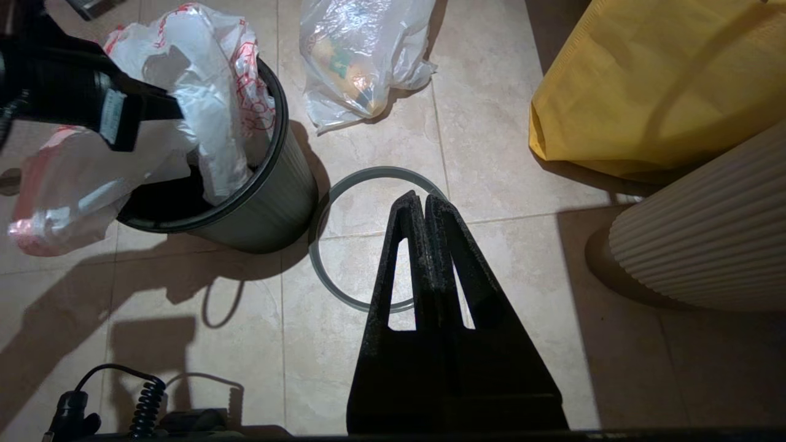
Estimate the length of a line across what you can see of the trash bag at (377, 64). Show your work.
Actual span ≈ 22.9 cm
Edges: (305, 66), (431, 63)
Apparent span = √((431 − 305)² + (66 − 63)²) = 126 px
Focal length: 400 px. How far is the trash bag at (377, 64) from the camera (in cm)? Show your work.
Depth = focal length × actual span ÷ apparent span = 400 × 22.9 ÷ 126 = 72.7 cm
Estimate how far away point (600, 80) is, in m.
0.53
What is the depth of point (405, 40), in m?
0.68
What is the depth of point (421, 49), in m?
0.69
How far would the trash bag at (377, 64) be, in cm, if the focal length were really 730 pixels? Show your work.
Depth = focal length × actual span ÷ apparent span = 730 × 22.9 ÷ 126 = 132.7 cm
